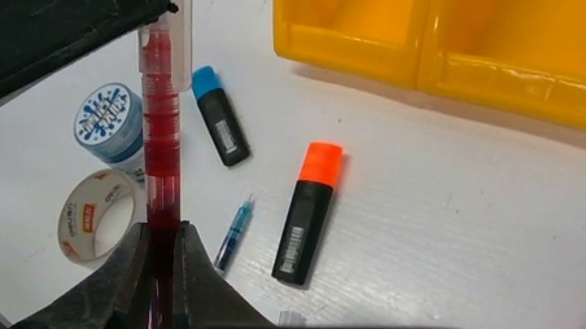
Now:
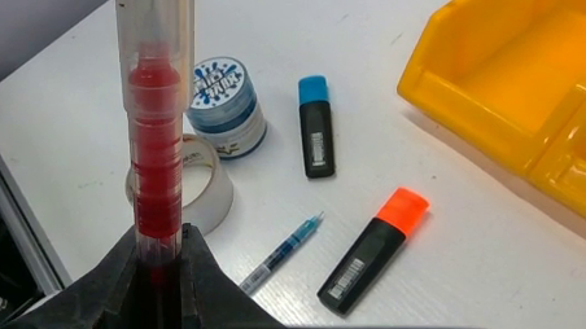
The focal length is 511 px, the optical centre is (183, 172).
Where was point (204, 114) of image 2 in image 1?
[106, 146]
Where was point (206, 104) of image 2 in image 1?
[104, 136]
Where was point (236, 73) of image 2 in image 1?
[121, 95]
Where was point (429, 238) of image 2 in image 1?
[355, 180]
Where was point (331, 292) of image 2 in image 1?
[282, 268]
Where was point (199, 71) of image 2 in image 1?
[88, 107]
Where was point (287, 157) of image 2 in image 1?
[201, 154]
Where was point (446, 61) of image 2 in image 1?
[309, 8]
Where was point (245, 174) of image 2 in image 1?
hidden
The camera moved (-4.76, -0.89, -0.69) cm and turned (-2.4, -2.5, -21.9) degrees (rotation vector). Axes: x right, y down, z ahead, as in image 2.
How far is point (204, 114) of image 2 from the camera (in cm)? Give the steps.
Match in image 1: (106, 146)
Lens distortion: small
Corrected for the turn = (106, 146) rotated by (2.4, 2.5, 21.9) degrees = (147, 103)
Shift in x = 147 - 204 = -57 px
Pixels from centre = 147 - 183 = -36 px
Depth = (focal length * move right - pixels from centre * move ahead) / shift = (511 * (-4.76) - (-36) * (-0.69)) / (-57) = (-2432.36 - 24.84) / (-57) = -2457.2 / (-57) = 43.1 cm
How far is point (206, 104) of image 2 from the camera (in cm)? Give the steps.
Match in image 1: (104, 136)
Lens distortion: small
Corrected for the turn = (104, 136) rotated by (2.4, 2.5, 21.9) degrees = (149, 92)
Shift in x = 149 - 206 = -57 px
Pixels from centre = 149 - 183 = -34 px
Depth = (focal length * move right - pixels from centre * move ahead) / shift = (511 * (-4.76) - (-34) * (-0.69)) / (-57) = (-2432.36 - 23.46) / (-57) = -2455.82 / (-57) = 43.1 cm
